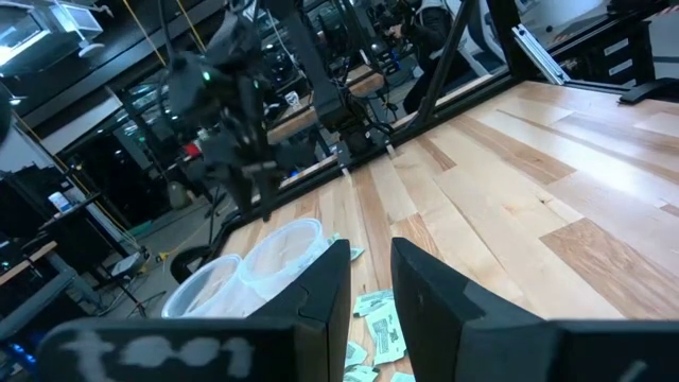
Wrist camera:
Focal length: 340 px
Could you estimate how far pixel x=12, y=206 is from the camera? -> Roughly 3.25m
Could you check which is nearer to the camera, pixel x=36, y=181 or pixel x=646, y=103? -> Pixel x=646, y=103
In this picture, how far from the camera is pixel x=23, y=145? -> Roughly 3.63m
How far does the camera sit from pixel x=42, y=236? -> Roughly 3.27m
Quick one: depth of pixel x=305, y=287? -> Roughly 0.07m
depth of pixel x=590, y=136 -> Roughly 0.42m
